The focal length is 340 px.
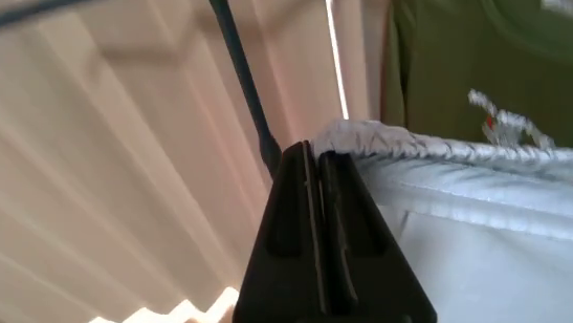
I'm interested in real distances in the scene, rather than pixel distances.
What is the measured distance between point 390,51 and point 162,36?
1.353ft

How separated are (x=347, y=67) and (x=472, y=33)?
21.6 centimetres

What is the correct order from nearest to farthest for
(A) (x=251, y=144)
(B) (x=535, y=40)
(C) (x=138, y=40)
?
(B) (x=535, y=40) → (C) (x=138, y=40) → (A) (x=251, y=144)

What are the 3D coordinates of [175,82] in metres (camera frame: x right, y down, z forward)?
(-0.215, -0.153, 0.663)

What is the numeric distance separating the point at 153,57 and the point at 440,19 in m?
0.497

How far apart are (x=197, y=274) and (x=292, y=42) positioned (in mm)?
841

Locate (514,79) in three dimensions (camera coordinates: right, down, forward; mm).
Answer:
(337, -121, 501)

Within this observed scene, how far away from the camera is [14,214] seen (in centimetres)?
85.1

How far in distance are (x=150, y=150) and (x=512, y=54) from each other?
27.58 inches

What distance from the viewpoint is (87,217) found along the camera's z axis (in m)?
0.886

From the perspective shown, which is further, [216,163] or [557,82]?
[216,163]

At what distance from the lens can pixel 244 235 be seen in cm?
103.0

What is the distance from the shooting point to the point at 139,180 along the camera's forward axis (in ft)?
2.703

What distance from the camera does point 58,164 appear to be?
760mm

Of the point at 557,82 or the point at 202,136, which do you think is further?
the point at 202,136

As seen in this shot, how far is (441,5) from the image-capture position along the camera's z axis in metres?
0.537

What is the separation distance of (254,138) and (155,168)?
245 millimetres

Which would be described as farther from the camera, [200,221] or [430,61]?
[200,221]

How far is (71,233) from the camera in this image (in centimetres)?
92.4

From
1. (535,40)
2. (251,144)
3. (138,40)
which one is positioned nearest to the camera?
(535,40)

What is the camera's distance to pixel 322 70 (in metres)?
0.672

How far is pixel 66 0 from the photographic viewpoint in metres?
0.392

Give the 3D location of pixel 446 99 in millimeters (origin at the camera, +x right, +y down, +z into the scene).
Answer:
(293, -114, 625)
